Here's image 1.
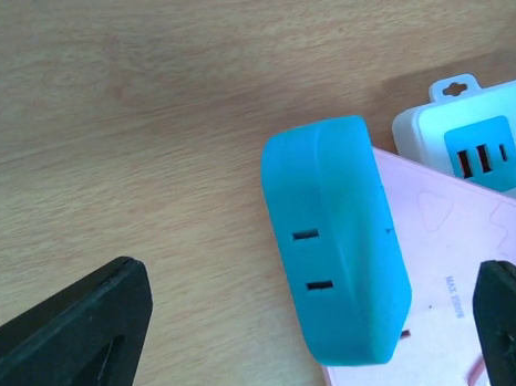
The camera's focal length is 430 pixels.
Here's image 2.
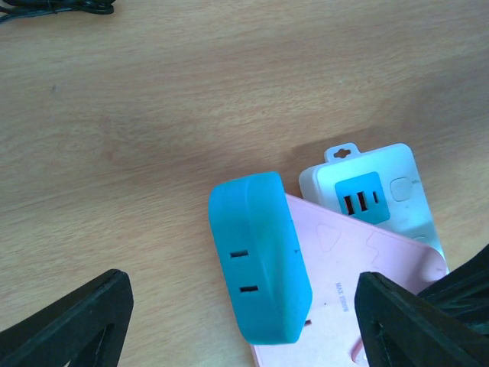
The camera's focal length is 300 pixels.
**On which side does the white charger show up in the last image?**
right

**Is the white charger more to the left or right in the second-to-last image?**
right

